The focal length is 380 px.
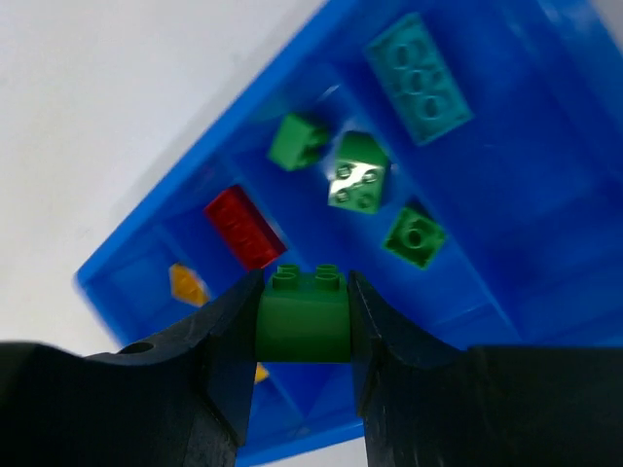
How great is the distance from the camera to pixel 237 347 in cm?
10.3

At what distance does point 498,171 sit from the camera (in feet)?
0.751

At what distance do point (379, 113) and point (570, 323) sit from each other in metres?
0.144

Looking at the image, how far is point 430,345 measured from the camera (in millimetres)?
78

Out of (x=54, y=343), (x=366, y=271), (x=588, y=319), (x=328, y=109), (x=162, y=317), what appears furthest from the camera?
(x=54, y=343)

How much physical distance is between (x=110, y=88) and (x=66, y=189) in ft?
0.422

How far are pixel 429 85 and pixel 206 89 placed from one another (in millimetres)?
170

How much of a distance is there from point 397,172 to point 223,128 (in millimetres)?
111

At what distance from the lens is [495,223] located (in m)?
0.238

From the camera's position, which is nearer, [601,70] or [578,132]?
[601,70]

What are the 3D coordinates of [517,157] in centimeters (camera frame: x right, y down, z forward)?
(11.6, -4.3, 22.3)

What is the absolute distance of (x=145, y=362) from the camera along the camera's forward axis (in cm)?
6.1

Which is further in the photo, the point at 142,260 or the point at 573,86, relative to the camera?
the point at 142,260

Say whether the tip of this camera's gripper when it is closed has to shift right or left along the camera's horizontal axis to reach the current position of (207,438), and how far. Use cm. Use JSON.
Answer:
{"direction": "left", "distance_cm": 1.8}

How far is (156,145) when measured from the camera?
0.326 m

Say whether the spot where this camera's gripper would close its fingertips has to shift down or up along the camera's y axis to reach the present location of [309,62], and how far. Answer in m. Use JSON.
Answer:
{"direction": "up", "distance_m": 0.100}

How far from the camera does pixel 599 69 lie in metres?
0.142

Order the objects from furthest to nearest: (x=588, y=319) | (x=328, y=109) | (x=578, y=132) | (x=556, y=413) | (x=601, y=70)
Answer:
(x=328, y=109) → (x=578, y=132) → (x=588, y=319) → (x=601, y=70) → (x=556, y=413)

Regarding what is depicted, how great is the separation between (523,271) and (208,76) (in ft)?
0.853

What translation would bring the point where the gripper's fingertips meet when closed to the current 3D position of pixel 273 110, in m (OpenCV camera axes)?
(-0.020, -0.086, 0.063)

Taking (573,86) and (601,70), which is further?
(573,86)

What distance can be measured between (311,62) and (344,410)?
212mm

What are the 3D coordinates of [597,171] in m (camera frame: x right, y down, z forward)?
(0.154, -0.033, 0.210)

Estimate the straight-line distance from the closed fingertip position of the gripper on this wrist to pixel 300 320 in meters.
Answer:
0.025

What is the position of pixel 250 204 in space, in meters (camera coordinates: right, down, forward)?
(-0.052, -0.019, 0.286)

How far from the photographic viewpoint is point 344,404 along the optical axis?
0.258m

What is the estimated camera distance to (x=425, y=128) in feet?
0.718
